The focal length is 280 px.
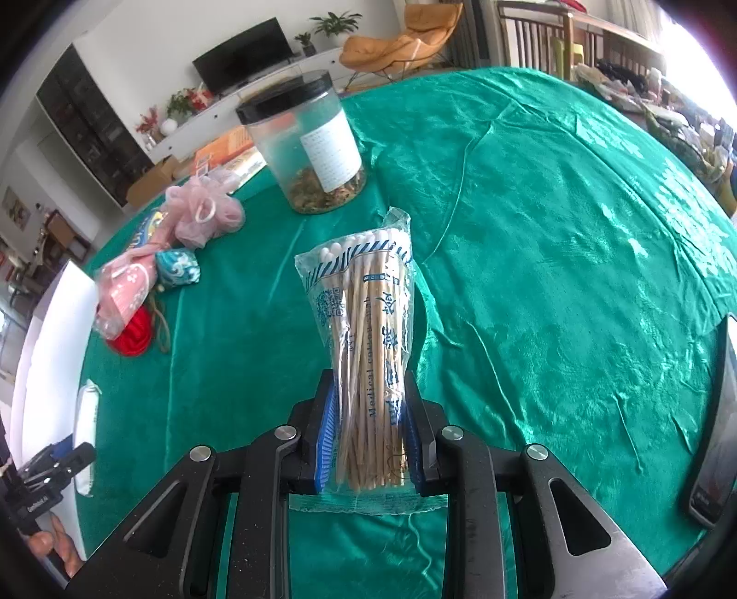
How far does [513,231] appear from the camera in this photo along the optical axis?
184 millimetres

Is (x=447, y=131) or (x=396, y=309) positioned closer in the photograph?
(x=396, y=309)

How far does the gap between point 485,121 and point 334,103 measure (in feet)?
0.663

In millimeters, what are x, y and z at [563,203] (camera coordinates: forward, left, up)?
(184, -165, 84)

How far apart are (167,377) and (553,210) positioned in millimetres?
361

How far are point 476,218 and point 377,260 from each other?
12.2 cm

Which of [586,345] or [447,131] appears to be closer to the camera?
[586,345]

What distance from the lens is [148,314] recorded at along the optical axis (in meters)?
0.240

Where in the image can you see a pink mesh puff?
(203,212)

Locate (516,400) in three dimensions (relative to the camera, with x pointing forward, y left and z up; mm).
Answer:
(130, -80, -50)

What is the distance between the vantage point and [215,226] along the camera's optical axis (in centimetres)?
26.4

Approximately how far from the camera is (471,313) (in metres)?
0.163

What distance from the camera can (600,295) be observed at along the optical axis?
0.141 m

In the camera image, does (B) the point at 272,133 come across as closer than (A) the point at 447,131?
Yes

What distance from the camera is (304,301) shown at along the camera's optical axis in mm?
204

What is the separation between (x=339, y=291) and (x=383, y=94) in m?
0.443

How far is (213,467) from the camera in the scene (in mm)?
59

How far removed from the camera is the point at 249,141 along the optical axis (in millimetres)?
383

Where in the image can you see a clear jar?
(311, 147)
